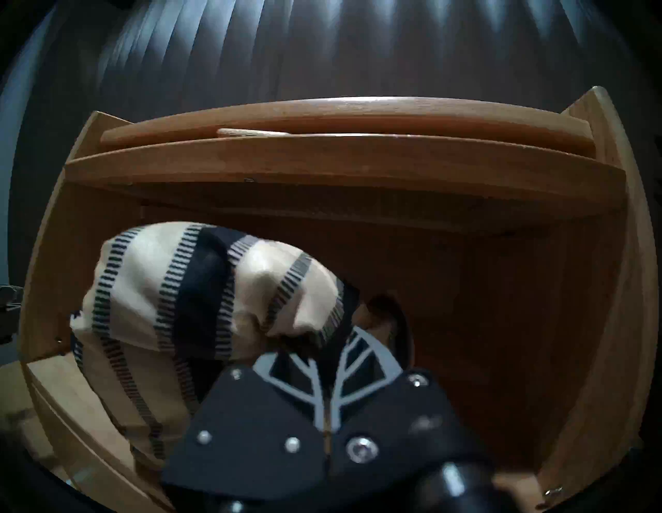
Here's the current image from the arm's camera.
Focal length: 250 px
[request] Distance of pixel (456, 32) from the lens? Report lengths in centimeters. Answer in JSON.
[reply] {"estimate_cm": 82.3}
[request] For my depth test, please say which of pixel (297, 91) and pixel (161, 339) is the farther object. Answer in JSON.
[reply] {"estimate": "pixel (297, 91)"}
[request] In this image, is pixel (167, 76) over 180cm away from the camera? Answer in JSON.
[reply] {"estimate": false}
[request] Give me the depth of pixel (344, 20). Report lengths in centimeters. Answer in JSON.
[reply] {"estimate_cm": 93.5}
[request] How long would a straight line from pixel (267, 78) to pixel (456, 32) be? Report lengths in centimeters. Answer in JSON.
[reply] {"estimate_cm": 80.8}
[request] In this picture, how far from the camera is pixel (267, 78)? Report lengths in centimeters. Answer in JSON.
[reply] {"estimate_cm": 100.5}
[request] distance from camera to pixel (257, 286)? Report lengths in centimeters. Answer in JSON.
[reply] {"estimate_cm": 9.5}
